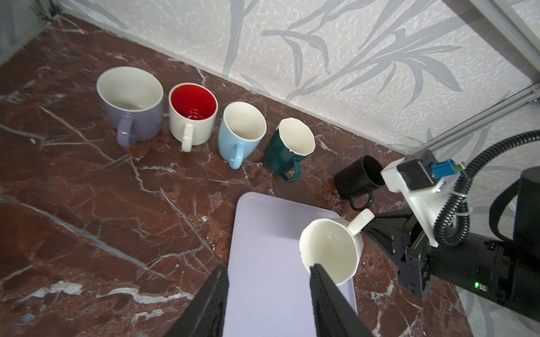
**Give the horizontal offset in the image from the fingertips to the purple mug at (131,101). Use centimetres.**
25 centimeters to the left

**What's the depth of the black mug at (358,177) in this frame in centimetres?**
46 centimeters

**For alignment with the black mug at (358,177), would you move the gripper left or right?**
Right

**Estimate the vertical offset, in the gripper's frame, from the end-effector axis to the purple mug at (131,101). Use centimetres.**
3 centimeters up

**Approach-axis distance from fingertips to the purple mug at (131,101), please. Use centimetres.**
31 centimeters

